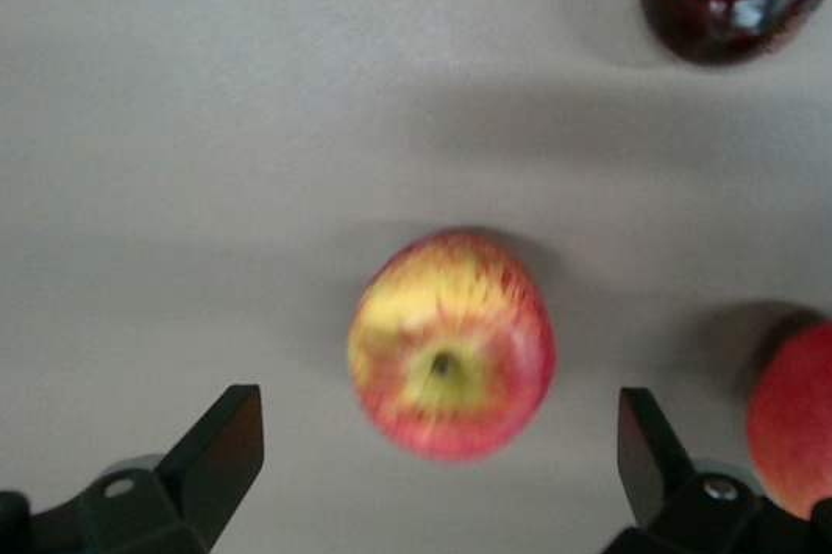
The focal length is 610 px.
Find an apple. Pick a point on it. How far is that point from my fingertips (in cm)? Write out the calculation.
Where the fingertips would meet: pixel (440, 421), depth: about 16.4 cm
Apple: pixel (450, 334), depth: about 19.5 cm
Ahead = object depth - fingertip depth = 19.5 - 16.4 = 3.1 cm
Right of the fingertips: about 0.1 cm
Down from the fingertips: about -1.7 cm
Total distance = sqrt(ahead^2 + right^2 + down^2) = sqrt(3.1^2 + 0.1^2 + (-1.7)^2) = 3.5 cm
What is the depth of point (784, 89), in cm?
23.8
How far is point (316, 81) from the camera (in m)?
0.246
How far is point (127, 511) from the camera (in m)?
0.098
